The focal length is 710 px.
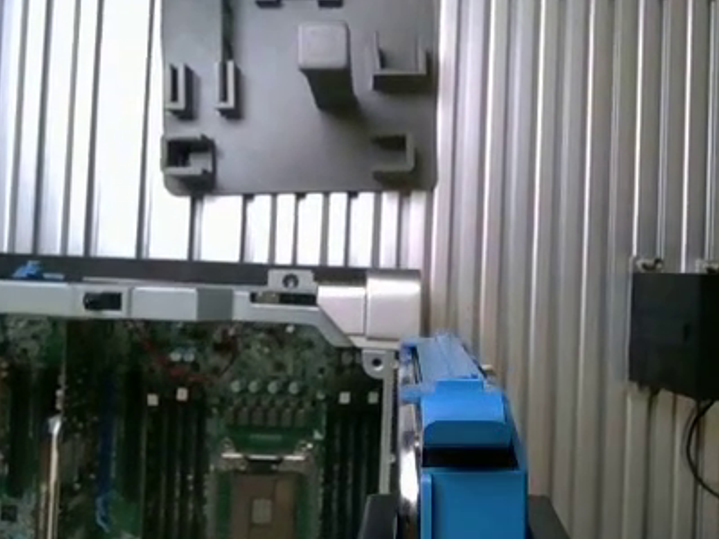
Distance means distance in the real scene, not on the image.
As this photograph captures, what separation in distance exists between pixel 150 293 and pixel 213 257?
17.2 cm

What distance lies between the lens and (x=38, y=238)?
1.799 ft

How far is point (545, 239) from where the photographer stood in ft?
1.787

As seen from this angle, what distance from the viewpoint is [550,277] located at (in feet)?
1.788

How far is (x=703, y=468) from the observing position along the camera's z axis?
542mm

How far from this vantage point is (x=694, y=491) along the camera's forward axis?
54.3 cm

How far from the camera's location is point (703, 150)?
54.4 centimetres

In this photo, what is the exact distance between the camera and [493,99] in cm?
54.7

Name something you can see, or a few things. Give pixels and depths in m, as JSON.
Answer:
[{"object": "disk", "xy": [471, 489], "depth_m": 0.121}, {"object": "ribbed panel", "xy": [606, 119], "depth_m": 0.546}]

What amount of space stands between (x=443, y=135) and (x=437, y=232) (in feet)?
0.249

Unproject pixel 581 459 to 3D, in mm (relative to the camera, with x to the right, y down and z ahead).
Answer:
(174, 148, 545)

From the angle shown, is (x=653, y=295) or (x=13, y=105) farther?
(x=13, y=105)

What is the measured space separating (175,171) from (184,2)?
0.138 meters

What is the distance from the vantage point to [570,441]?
54.5cm

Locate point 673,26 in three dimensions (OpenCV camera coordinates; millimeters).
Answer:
(252, -196, 545)

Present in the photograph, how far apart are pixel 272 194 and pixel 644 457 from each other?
355 millimetres

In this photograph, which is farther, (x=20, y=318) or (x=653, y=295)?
(x=20, y=318)
